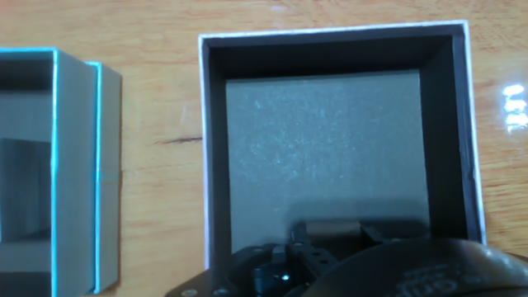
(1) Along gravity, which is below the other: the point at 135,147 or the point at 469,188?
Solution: point at 135,147
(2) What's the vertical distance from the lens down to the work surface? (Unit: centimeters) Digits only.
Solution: 27.8
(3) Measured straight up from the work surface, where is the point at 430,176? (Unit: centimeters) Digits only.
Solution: 1.7
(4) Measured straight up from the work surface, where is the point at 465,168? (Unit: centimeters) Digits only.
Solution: 6.9
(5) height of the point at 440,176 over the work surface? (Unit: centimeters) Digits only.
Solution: 3.3
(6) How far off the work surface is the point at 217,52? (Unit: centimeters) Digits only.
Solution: 6.0
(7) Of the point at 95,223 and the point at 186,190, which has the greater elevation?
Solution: point at 95,223
